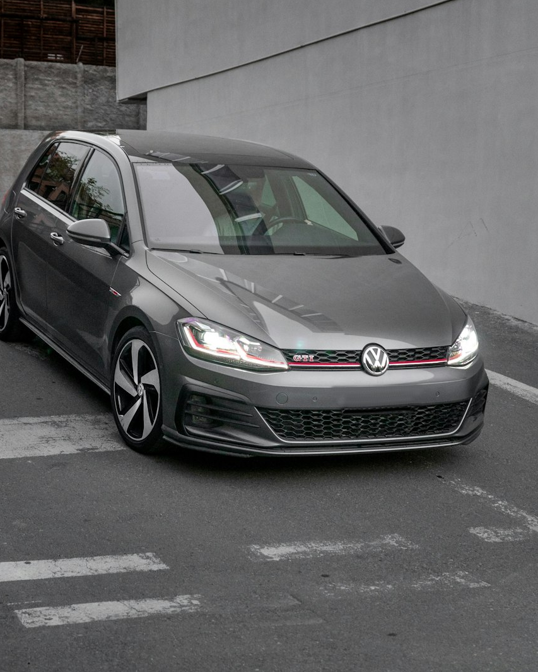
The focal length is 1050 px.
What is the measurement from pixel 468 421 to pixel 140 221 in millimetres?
2165

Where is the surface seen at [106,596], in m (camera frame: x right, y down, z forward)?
(-0.61, 0.98, 3.93)

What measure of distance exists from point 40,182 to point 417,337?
11.3 ft

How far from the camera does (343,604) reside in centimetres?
398

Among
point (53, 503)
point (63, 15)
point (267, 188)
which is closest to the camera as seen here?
point (53, 503)

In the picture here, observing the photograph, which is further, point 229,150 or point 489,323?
point 489,323

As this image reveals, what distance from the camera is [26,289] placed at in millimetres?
7360

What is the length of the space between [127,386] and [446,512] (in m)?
1.83

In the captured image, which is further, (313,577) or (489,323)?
(489,323)

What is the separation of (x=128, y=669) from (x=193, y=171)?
3.80 m

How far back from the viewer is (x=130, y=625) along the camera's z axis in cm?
369

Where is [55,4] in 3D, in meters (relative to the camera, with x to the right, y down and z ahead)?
(-7.27, -11.33, 35.45)

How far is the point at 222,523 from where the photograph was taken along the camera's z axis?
4.76 m

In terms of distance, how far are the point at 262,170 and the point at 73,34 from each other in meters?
30.5

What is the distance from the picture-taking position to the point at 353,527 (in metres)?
4.79

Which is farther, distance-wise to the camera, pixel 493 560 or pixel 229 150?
pixel 229 150

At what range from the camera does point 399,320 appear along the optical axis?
541 cm

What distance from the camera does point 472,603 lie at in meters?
4.05

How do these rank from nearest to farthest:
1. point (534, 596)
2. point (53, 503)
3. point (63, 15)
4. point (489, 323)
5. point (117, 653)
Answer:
point (117, 653)
point (534, 596)
point (53, 503)
point (489, 323)
point (63, 15)

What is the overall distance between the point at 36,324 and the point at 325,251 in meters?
2.22

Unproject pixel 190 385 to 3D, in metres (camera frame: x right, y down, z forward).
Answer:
(-0.38, 0.24, 5.13)

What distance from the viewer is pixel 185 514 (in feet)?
15.9

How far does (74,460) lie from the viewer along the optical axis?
5533 millimetres
